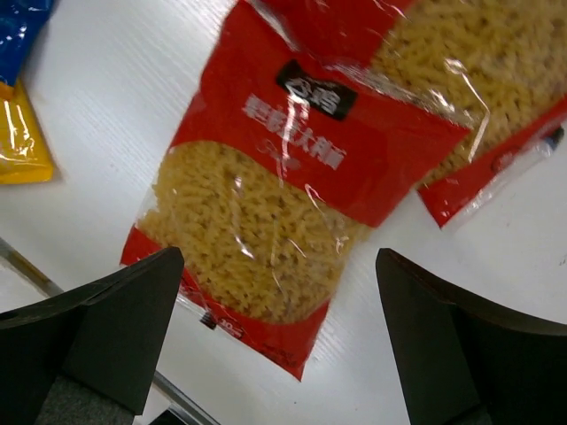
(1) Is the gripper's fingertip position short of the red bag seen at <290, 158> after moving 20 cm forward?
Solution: no
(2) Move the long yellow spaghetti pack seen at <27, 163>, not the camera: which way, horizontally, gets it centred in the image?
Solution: right
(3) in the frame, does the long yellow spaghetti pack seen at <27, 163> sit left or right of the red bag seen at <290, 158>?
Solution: left
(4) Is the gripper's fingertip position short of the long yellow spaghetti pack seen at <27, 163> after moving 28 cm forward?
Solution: no
